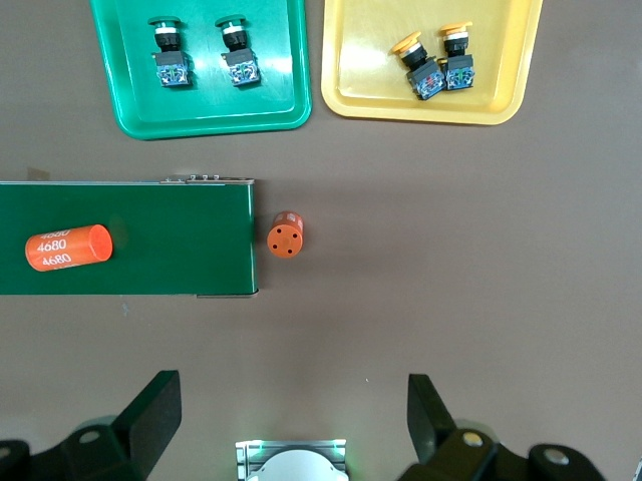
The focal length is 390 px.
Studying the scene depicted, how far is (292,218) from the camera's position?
53.2 cm

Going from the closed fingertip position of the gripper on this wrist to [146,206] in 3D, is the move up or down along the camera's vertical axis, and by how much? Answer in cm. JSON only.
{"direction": "up", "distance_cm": 10.4}

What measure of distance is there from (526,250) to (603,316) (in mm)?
191

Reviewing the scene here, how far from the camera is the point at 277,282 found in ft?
1.970

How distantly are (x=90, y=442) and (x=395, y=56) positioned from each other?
0.527m

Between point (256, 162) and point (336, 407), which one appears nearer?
point (256, 162)

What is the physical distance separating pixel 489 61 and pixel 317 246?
0.345m

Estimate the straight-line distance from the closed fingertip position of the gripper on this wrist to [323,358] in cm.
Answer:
50.0

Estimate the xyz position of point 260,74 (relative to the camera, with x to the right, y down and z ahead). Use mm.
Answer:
(-83, -220, 507)

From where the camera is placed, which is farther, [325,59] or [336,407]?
[336,407]

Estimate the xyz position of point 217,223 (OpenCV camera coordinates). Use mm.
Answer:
(-136, -23, 498)

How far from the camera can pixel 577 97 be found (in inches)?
20.86

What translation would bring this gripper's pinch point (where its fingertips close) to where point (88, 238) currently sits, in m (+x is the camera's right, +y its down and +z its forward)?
(-0.274, -0.064, 0.303)

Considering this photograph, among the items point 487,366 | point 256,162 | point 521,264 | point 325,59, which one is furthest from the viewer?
point 487,366

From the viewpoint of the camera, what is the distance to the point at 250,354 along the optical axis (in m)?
0.638

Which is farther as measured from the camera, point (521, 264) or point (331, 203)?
point (521, 264)

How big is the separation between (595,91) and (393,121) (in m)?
0.280

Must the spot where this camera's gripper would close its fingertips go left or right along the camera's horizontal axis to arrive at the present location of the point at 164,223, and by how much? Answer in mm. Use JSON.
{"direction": "left", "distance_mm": 193}

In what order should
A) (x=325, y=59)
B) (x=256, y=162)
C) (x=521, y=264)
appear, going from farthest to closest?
(x=521, y=264) → (x=256, y=162) → (x=325, y=59)

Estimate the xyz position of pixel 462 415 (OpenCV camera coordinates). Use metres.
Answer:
(0.251, 0.312, 0.693)

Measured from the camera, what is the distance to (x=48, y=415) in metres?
0.661

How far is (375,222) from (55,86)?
46.9cm

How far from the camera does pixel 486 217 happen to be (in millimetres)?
580

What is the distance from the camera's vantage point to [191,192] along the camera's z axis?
0.484 metres

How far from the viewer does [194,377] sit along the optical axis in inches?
25.52

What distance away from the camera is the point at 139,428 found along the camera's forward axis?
11.7 centimetres

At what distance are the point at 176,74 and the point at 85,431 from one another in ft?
1.538
